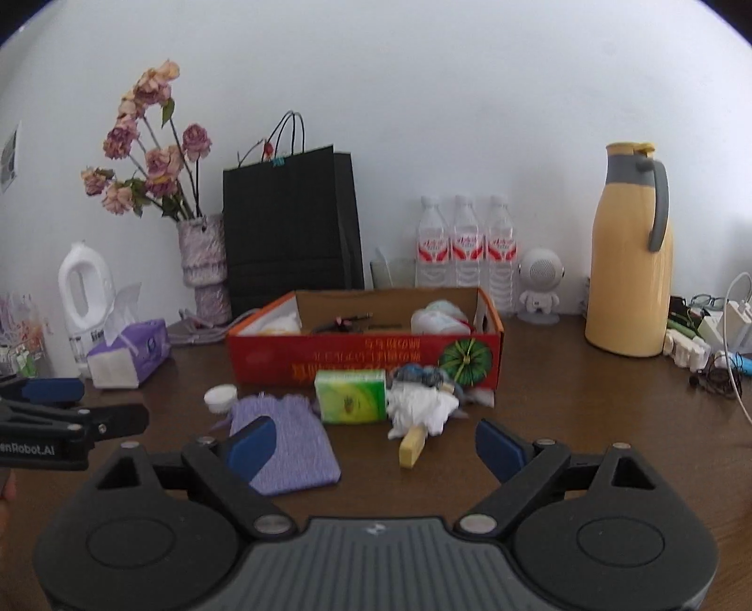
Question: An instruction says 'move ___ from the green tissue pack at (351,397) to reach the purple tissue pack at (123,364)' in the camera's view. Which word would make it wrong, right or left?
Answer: Right.

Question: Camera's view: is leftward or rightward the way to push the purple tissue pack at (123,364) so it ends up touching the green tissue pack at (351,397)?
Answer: Rightward.

